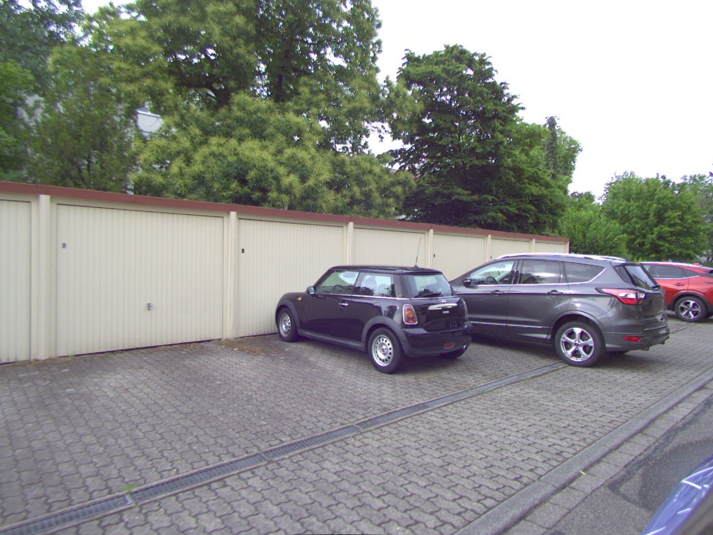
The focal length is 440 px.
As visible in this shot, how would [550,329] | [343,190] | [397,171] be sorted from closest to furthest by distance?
1. [550,329]
2. [343,190]
3. [397,171]

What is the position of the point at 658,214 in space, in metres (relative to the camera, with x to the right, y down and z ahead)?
(28.08, -4.77, 42.16)

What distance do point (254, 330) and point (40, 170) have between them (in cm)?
674

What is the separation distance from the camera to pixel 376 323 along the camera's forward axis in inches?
252

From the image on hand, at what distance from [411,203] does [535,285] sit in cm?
1635

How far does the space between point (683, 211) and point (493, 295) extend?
42838 mm

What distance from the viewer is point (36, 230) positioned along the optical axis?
19.8 ft

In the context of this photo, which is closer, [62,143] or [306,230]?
[306,230]

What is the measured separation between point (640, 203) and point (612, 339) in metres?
43.7

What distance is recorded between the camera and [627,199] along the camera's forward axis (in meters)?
47.3

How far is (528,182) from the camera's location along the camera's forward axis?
22727 millimetres

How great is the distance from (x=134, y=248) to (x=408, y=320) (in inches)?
175

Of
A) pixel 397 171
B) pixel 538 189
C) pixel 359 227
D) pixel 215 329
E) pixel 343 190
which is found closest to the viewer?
pixel 215 329

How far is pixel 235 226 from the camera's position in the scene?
8017 mm

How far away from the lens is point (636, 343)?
6474 millimetres

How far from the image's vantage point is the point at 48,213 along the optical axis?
6.08m

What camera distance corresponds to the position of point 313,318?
366 inches

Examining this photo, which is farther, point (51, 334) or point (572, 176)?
point (572, 176)

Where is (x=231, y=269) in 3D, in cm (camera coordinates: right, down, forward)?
(-227, 4, 797)

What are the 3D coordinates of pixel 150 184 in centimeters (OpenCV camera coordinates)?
(-525, -204, 1108)

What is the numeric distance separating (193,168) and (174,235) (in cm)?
409

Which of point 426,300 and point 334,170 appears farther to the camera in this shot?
point 334,170

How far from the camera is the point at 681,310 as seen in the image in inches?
511
